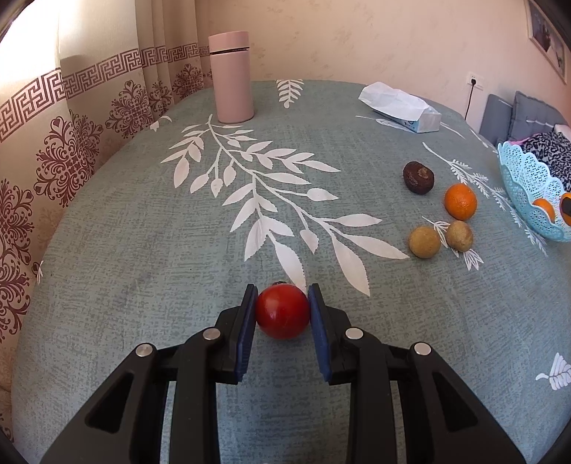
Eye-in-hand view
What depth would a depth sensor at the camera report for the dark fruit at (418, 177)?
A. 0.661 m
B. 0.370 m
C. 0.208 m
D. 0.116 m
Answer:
C
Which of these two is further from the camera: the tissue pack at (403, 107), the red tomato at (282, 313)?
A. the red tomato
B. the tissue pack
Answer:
B
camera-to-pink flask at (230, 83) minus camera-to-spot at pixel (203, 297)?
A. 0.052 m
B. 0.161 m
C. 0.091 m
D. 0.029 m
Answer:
B
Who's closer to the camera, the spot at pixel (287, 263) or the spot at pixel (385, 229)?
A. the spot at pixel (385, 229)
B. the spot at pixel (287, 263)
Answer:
B
